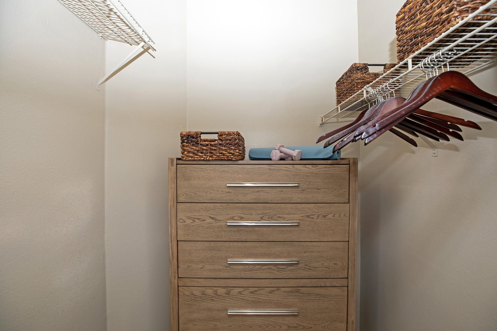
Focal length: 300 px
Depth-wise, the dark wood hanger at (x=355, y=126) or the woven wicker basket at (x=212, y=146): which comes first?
The dark wood hanger is closer.
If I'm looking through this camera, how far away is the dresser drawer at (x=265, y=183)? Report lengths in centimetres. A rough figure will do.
158 centimetres, roughly.
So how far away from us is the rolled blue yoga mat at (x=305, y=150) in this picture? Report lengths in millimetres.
That's 1622 millimetres.
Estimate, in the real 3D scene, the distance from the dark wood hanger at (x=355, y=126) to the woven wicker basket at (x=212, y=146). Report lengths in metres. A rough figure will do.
The distance is about 0.81 metres.
